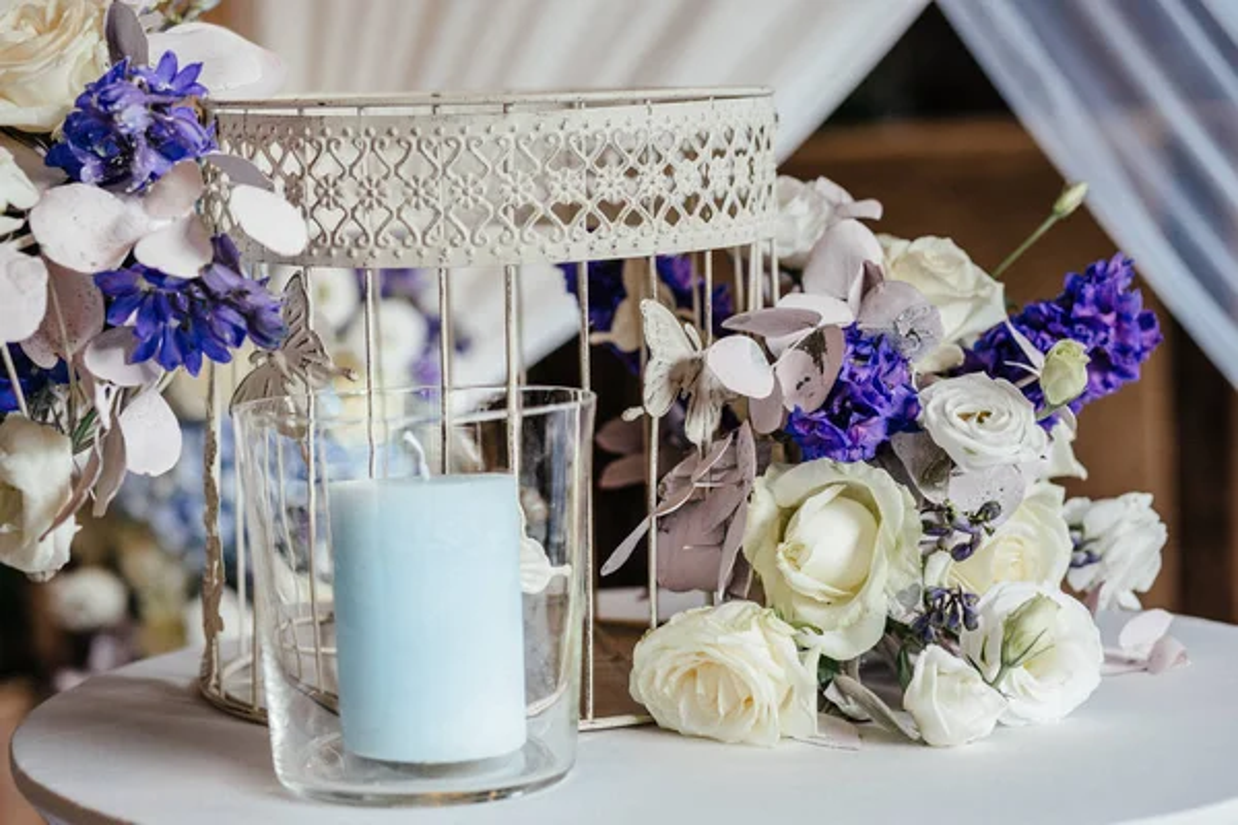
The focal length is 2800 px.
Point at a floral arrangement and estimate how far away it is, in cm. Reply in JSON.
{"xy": [890, 491], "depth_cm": 116.4}
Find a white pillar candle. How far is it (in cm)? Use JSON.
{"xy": [430, 617], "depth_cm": 107.7}
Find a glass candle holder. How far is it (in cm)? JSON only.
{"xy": [419, 586], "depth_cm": 107.6}
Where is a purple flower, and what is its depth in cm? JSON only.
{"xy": [1084, 322], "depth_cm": 123.3}
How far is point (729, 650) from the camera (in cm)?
114.6
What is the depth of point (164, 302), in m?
1.061
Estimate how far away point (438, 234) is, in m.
1.124
